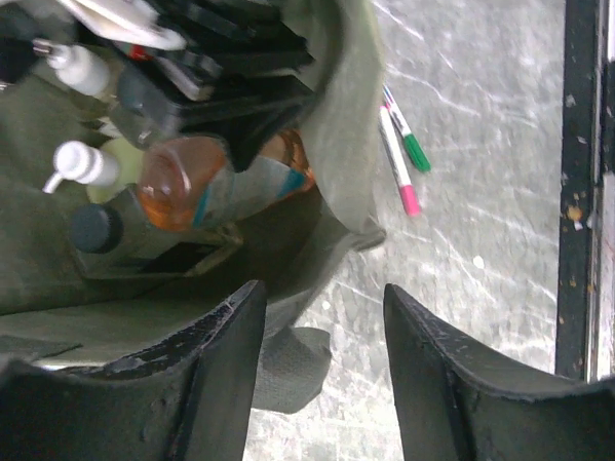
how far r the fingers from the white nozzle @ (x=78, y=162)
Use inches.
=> 10.2 in from the fingertips.
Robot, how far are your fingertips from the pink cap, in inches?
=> I estimate 10.8 in.
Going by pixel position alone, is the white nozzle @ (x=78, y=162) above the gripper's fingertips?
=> Yes.
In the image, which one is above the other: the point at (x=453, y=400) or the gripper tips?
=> In the image, the gripper tips are above the point at (x=453, y=400).
